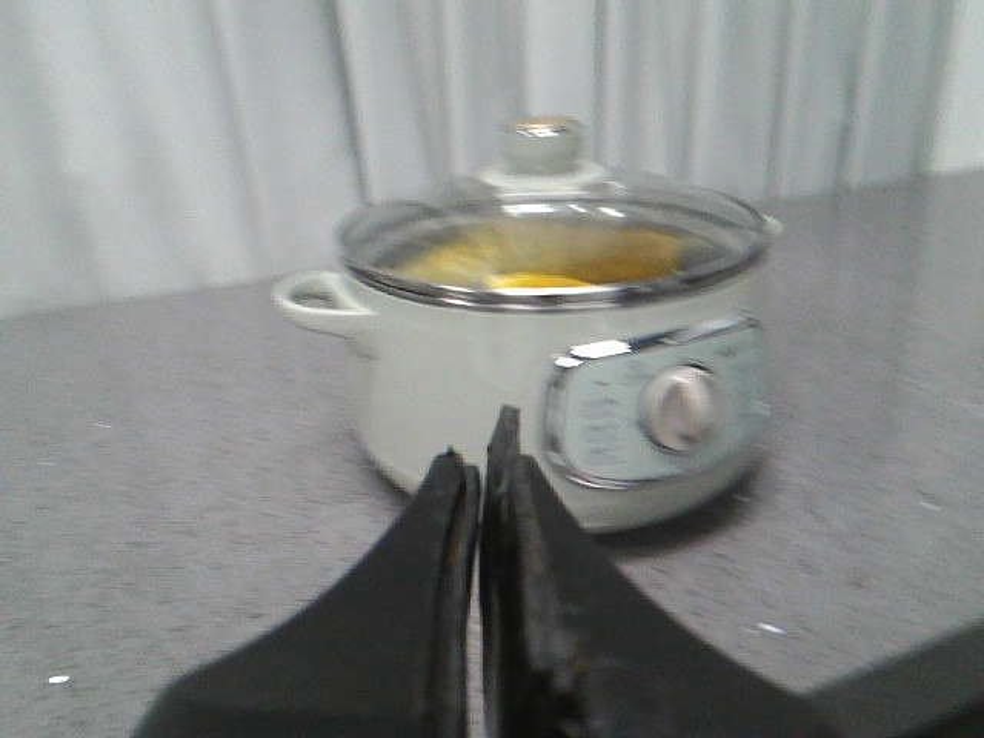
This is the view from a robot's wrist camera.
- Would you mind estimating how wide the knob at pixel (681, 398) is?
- 3.7cm
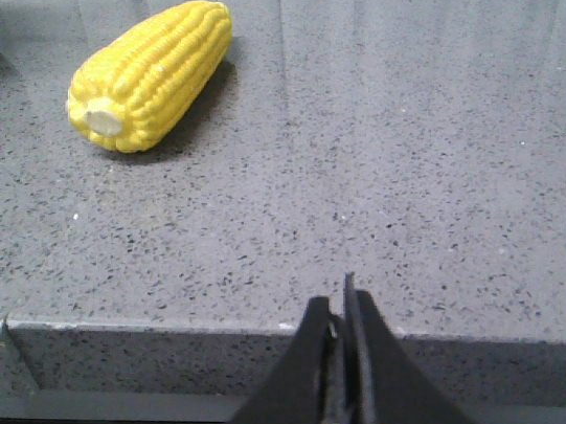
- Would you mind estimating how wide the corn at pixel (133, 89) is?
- 5.1cm
